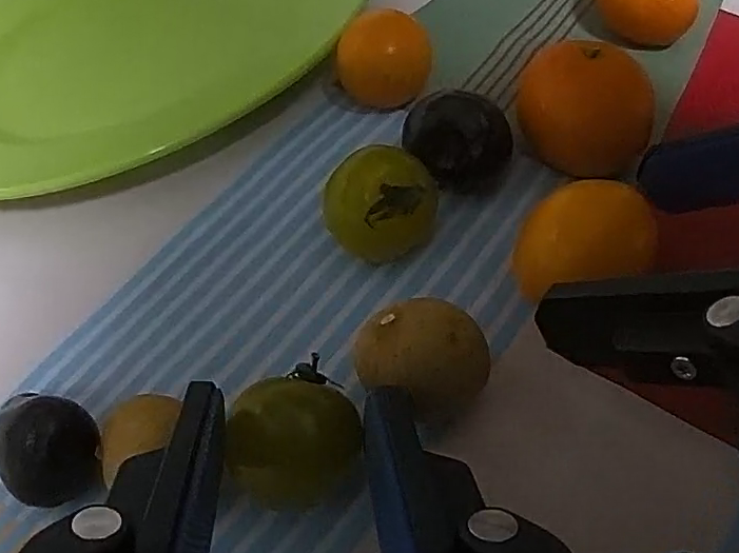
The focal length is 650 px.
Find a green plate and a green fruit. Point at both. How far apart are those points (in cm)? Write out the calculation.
Green plate: pixel (151, 36), depth: about 26.9 cm
Green fruit: pixel (380, 197), depth: about 15.4 cm
Offset in the image plane: about 11.4 cm
Depth offset = 26.9 - 15.4 = 11.5 cm
Total distance = sqrt(offset in the image plane^2 + depth offset^2) = sqrt(11.4^2 + 11.5^2) = 16.2 cm
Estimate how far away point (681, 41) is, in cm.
20.8
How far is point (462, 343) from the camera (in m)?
0.13
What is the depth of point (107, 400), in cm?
15.8
